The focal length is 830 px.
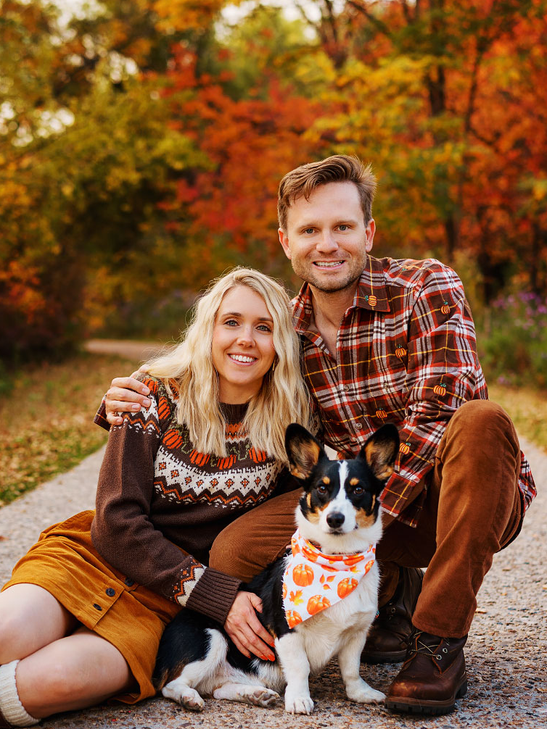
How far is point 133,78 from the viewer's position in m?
18.1

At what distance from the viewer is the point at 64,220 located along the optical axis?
1591 centimetres

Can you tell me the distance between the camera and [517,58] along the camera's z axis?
481 inches

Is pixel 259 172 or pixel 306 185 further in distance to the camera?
pixel 259 172

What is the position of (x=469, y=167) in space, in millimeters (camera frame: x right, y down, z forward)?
(3122, -3158, 13339)

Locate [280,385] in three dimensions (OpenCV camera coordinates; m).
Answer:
(0.03, 0.08, 3.25)

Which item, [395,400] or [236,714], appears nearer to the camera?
[236,714]

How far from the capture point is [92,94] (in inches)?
646

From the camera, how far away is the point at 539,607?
4.00 meters

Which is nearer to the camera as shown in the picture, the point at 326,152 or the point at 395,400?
the point at 395,400

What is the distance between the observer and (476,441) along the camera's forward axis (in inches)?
110

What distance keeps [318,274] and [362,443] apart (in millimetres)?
715

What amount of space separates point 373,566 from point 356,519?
0.24 metres

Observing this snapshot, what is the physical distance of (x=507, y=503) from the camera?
2796 millimetres

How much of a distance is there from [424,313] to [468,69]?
11640 mm

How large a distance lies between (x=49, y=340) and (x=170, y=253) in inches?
262

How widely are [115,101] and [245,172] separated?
3623 millimetres

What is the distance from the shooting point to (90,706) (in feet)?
9.39

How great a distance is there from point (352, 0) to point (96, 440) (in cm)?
908

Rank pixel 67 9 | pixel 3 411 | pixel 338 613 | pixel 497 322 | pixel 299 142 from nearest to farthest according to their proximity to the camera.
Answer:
pixel 338 613, pixel 3 411, pixel 497 322, pixel 299 142, pixel 67 9

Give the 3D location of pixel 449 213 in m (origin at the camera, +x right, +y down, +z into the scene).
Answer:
(2.75, -2.37, 13.07)

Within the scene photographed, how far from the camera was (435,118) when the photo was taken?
12.4m

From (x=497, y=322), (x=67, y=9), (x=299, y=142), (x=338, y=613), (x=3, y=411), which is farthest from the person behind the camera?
(x=67, y=9)
